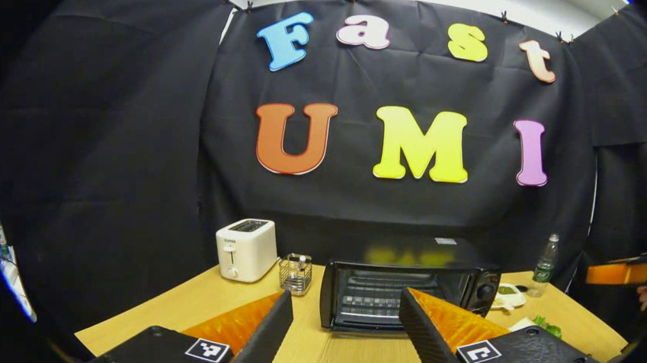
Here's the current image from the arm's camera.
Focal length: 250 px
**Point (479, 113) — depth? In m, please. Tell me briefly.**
Measured from the camera, point (479, 113) is 0.722 meters away.

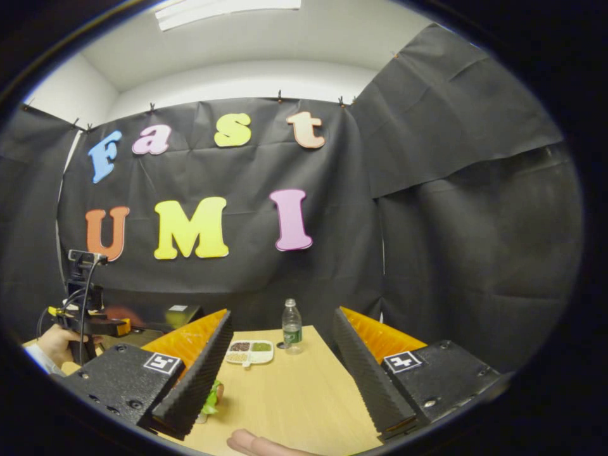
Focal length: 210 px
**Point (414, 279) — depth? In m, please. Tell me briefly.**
Measured from the camera, point (414, 279) is 0.756 meters away.

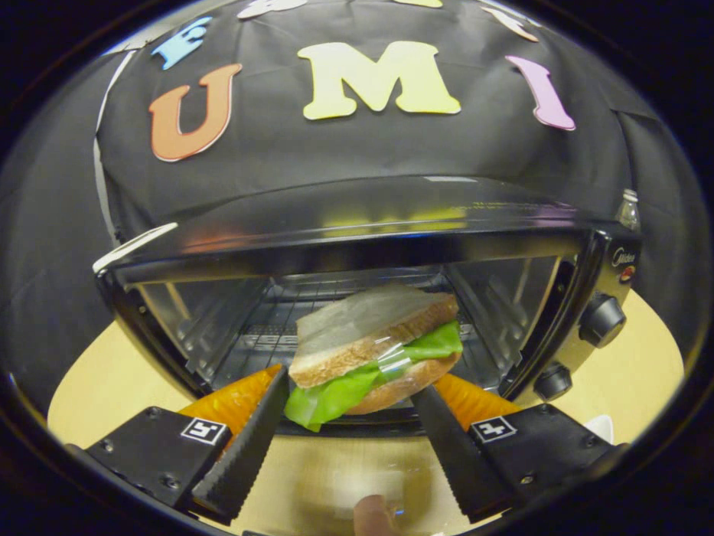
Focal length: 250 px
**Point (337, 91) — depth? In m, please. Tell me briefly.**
Measured from the camera, point (337, 91) is 0.390 meters away.

